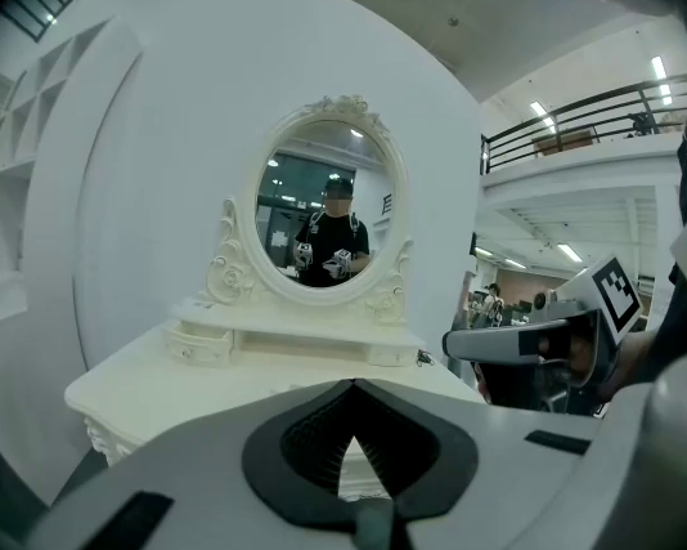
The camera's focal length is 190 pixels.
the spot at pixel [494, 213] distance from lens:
296cm
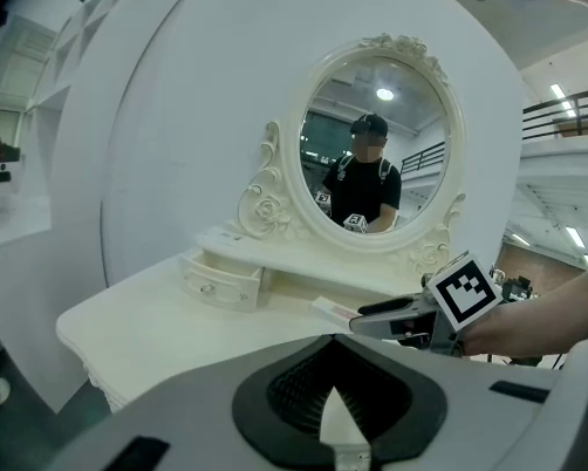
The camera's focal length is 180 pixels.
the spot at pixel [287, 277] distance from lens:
50cm
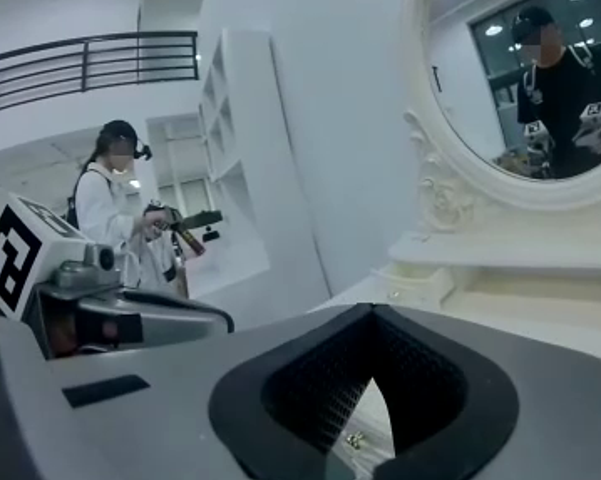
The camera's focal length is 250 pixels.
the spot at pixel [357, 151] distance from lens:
79cm
